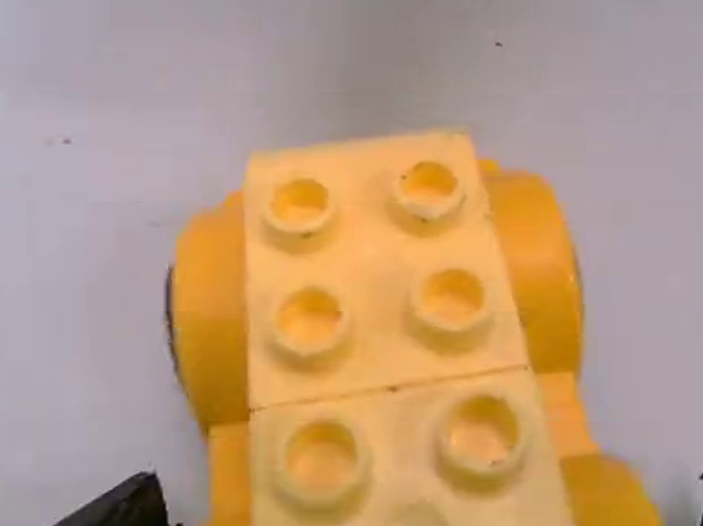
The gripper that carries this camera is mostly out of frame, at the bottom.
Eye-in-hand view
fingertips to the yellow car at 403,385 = 31 millimetres
